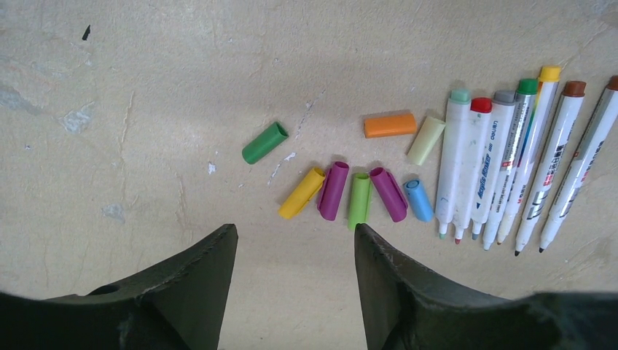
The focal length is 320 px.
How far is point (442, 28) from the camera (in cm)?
17.3
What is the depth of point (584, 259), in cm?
25.7
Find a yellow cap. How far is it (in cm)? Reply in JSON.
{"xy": [307, 189], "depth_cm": 21.1}
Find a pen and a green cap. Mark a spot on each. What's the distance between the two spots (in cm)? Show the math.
Pen: pixel (571, 98), depth ≈ 18.3 cm
Green cap: pixel (273, 135), depth ≈ 19.3 cm
Offset in the image plane ≈ 17.8 cm
Depth offset = 19.3 - 18.3 = 1.0 cm
Straight-line distance = √(offset in the image plane² + depth offset²) = √(17.8² + 1.0²) = 17.8 cm
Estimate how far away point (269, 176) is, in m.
0.216
